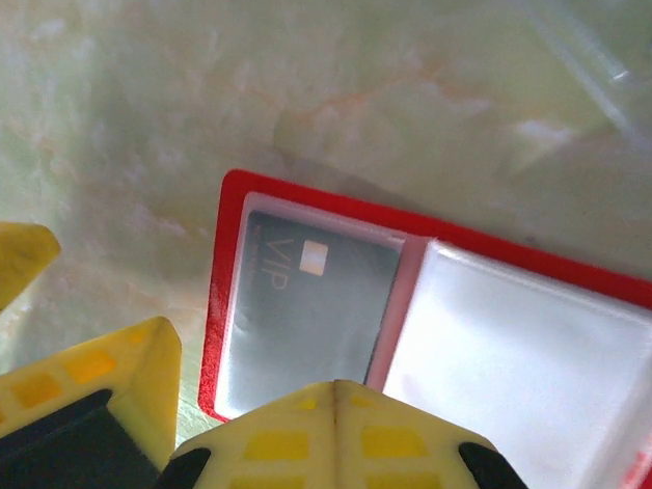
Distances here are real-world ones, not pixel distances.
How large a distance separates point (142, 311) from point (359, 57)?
16.1cm

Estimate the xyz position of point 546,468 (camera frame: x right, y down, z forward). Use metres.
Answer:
(0.067, 0.068, 0.121)

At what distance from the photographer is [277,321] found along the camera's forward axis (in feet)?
0.51

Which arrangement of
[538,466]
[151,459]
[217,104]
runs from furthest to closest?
[217,104] → [538,466] → [151,459]

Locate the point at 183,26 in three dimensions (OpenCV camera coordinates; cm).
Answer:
(-5.8, -8.9, 16.3)

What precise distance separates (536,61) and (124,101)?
171mm

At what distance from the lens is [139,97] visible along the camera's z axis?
0.18 meters

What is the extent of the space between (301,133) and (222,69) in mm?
44

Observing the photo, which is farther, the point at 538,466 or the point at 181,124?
the point at 181,124

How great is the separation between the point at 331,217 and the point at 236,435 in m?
0.08

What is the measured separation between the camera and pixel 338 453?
0.06 metres

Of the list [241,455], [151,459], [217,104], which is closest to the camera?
[241,455]

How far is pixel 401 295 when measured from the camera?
13.3cm

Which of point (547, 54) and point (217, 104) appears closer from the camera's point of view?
point (547, 54)

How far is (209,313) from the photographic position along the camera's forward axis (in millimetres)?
169

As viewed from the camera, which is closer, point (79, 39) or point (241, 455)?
point (241, 455)

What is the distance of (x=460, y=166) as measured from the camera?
0.405 feet

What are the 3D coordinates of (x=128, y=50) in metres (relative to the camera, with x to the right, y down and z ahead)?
(-0.089, -0.087, 0.180)

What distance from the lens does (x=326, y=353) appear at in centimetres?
15.0

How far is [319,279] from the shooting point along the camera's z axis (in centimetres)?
14.4

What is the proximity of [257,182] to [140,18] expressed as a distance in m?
0.09

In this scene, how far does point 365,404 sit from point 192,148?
0.442 feet

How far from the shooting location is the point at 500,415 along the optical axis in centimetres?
12.6
